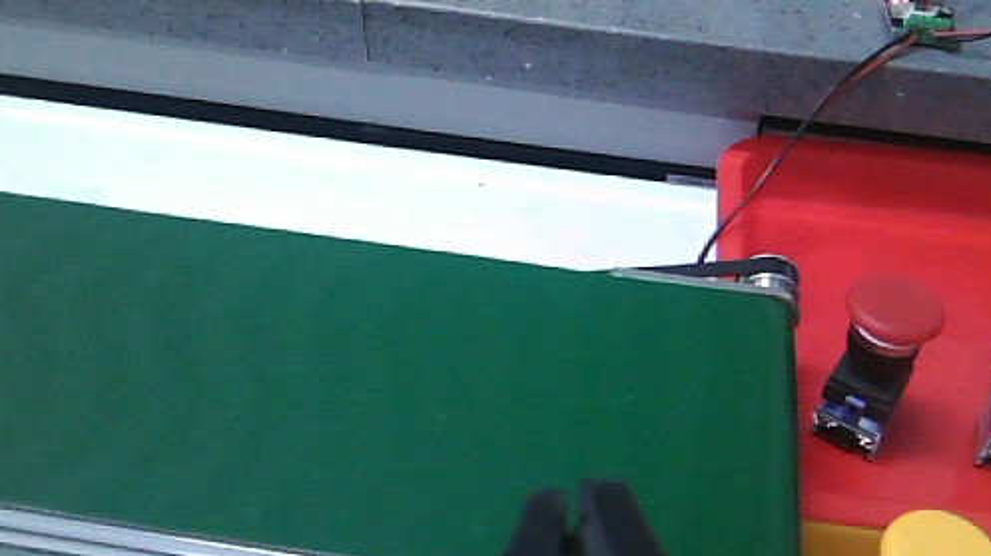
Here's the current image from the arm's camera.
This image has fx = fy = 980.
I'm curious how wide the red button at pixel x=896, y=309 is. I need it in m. About 0.037 metres.
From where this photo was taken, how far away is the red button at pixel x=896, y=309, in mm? About 387 millimetres.
